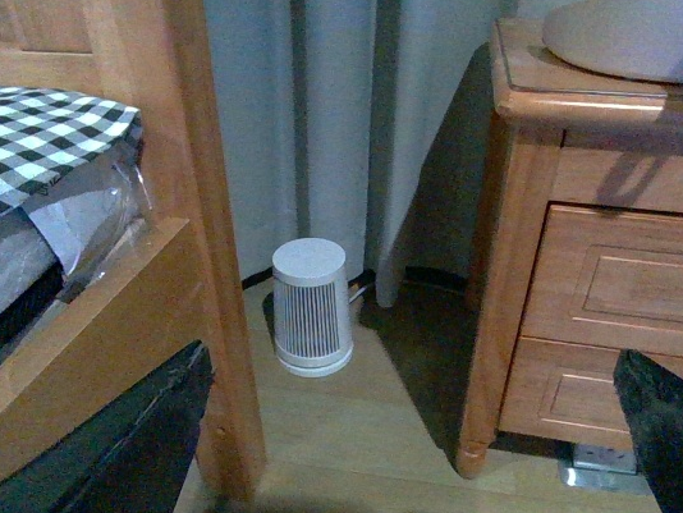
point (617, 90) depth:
37 centimetres.
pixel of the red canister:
Not in the image.
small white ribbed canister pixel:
(312, 306)
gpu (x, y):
Can't see any gpu.
